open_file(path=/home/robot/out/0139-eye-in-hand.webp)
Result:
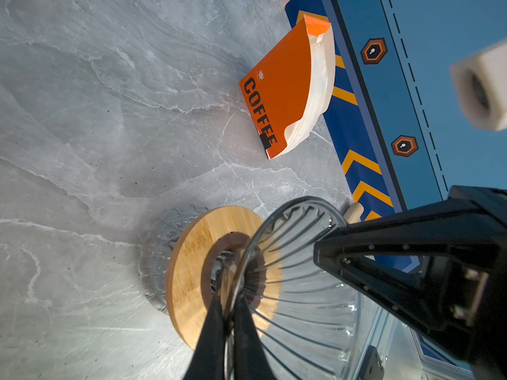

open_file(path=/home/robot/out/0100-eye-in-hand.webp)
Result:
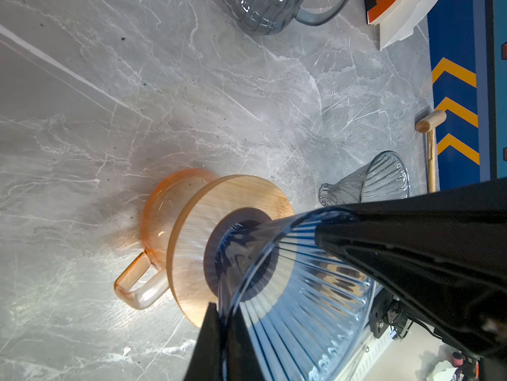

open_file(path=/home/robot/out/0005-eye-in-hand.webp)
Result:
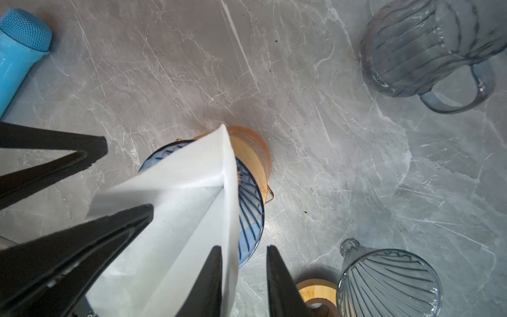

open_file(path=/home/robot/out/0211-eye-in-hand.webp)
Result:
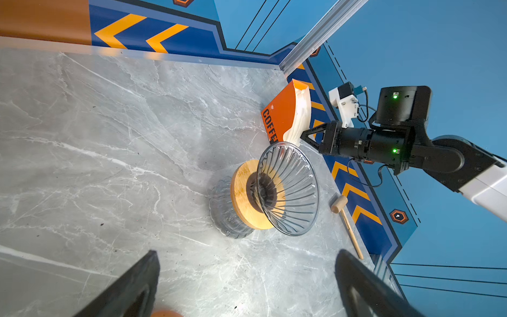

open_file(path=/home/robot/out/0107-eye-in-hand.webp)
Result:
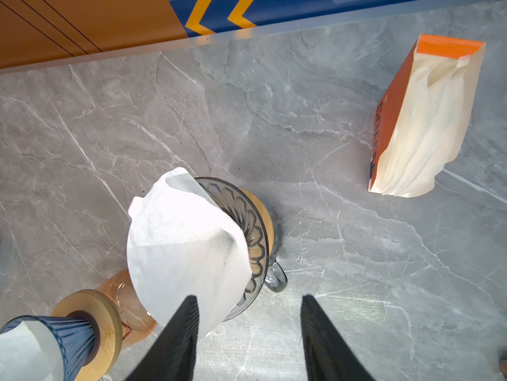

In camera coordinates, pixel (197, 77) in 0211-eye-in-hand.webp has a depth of 41.6cm.
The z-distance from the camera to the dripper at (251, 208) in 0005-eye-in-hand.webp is 12.2cm.
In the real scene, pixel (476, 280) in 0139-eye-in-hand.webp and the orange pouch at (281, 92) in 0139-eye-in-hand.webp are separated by 25.1cm, point to point.
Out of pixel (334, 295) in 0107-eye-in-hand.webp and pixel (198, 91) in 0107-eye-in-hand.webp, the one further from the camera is pixel (198, 91) in 0107-eye-in-hand.webp.
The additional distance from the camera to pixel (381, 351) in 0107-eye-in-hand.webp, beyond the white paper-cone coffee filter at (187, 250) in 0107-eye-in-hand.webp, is 13.8cm.
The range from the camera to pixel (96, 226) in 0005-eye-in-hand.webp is 7.9cm.
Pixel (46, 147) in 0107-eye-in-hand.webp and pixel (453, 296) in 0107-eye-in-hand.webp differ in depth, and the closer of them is pixel (453, 296) in 0107-eye-in-hand.webp.
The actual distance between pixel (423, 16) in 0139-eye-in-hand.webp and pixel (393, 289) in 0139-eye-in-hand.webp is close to 48.3cm.
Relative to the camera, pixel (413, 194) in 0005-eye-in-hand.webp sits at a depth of 26.0cm.
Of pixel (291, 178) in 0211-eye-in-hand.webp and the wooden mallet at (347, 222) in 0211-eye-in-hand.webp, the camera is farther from the wooden mallet at (347, 222) in 0211-eye-in-hand.webp.
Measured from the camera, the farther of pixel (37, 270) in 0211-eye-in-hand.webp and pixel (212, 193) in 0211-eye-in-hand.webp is pixel (212, 193) in 0211-eye-in-hand.webp.
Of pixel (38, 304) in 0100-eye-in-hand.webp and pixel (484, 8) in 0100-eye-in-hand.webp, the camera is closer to pixel (38, 304) in 0100-eye-in-hand.webp.
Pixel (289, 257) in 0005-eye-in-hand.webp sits 28.7cm from the camera.
